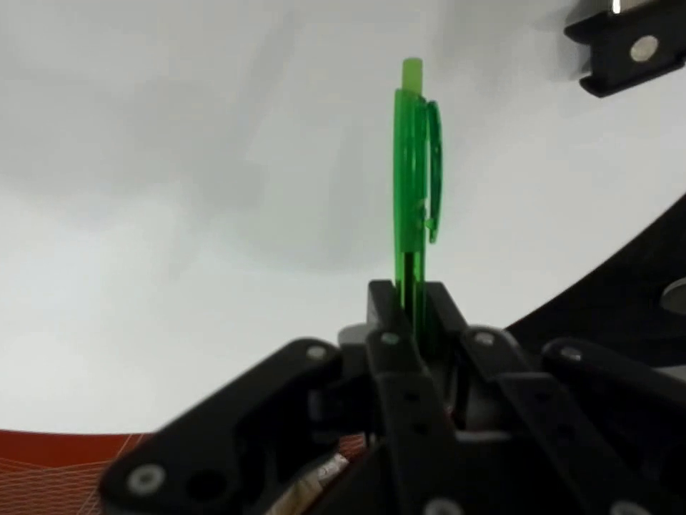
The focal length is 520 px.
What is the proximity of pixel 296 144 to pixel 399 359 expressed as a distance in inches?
5.28

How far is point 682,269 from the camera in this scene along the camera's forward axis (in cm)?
134.8

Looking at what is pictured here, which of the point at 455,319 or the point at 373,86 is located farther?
the point at 373,86

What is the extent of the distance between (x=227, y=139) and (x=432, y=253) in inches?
4.74

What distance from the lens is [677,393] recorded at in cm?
11.0

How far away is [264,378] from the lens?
0.11m

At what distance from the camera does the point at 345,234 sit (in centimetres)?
26.0

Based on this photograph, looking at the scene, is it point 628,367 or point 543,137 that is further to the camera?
point 543,137

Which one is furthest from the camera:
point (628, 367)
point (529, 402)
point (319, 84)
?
point (319, 84)

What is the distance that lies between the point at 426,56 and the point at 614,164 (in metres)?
0.11

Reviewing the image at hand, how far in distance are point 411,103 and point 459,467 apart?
0.10 metres

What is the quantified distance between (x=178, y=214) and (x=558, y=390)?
7.23 inches

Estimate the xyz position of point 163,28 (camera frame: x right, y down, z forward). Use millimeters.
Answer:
(-66, -85, 191)

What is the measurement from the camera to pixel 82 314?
0.26 m

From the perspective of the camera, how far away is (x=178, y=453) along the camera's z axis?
87 mm

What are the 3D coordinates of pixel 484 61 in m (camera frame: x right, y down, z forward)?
(0.058, -0.081, 0.220)

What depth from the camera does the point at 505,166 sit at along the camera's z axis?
0.827 ft

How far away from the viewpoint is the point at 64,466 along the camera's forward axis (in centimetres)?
79.1

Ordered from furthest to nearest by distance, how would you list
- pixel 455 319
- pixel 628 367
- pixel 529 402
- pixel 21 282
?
pixel 21 282 → pixel 455 319 → pixel 628 367 → pixel 529 402

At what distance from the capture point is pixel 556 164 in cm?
25.6

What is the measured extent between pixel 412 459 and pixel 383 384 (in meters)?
0.02

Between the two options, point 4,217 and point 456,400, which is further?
point 4,217

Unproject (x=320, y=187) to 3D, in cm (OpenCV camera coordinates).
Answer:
(-1.1, -3.2, 24.1)
